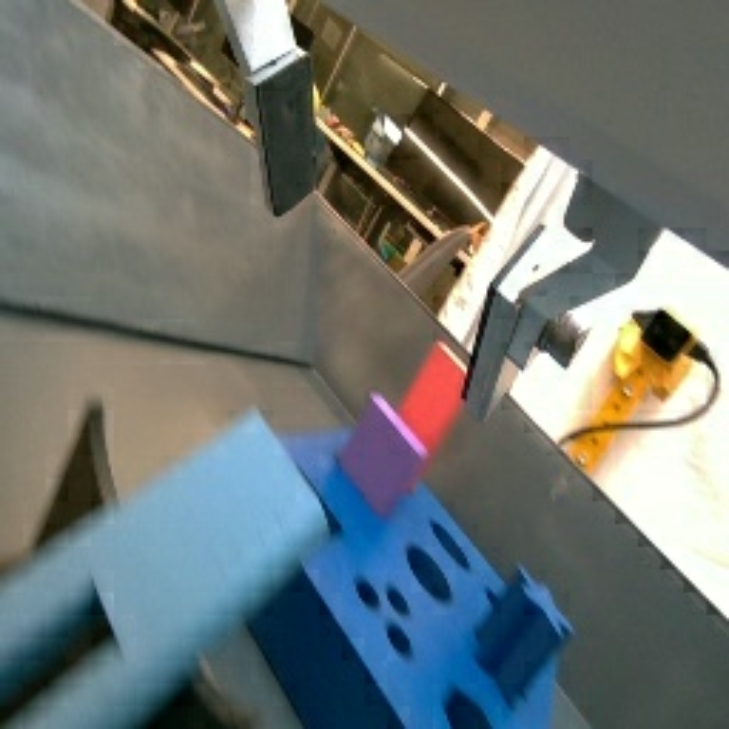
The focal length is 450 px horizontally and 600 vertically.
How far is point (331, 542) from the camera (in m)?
0.28
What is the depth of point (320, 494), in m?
0.31
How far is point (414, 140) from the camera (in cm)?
401.7
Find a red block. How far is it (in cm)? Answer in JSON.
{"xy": [431, 402], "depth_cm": 39.5}
